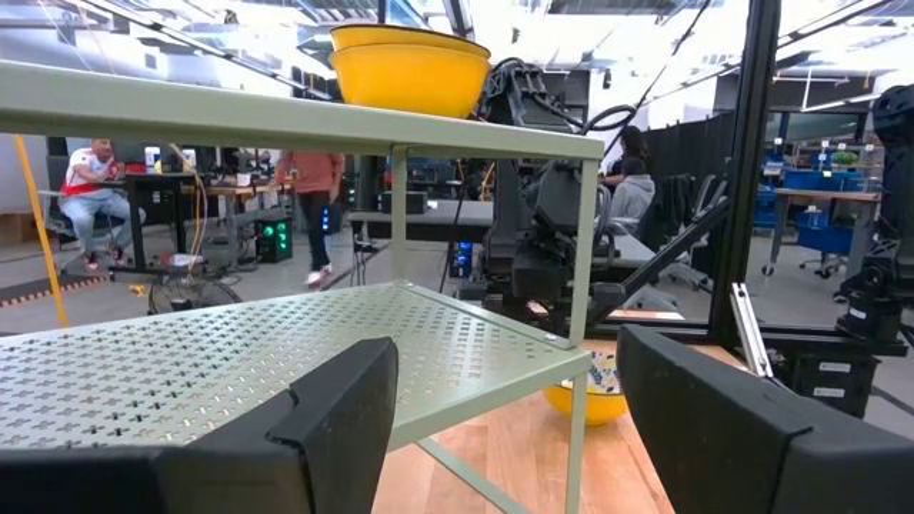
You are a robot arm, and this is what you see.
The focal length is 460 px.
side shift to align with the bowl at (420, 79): Left: 39 mm.
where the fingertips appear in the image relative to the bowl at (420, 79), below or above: Below.
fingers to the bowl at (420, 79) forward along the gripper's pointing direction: 241 mm.
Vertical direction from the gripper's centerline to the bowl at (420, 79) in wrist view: Up.
